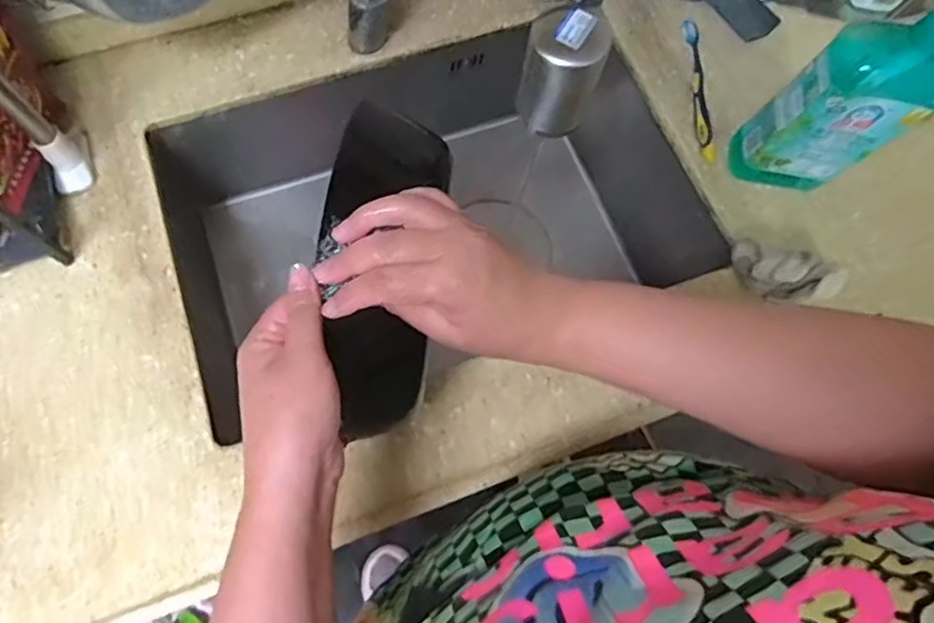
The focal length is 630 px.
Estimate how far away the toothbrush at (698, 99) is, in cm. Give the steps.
Edges: (688, 19), (707, 159)
Actual span across the view ~ 16.0 cm
Span in pixels = sqrt((707 - 688)**2 + (159 - 19)**2) = 141 px
Depth = focal length * actual span / span in pixels = 630 * 16.0 / 141 = 71.5 cm
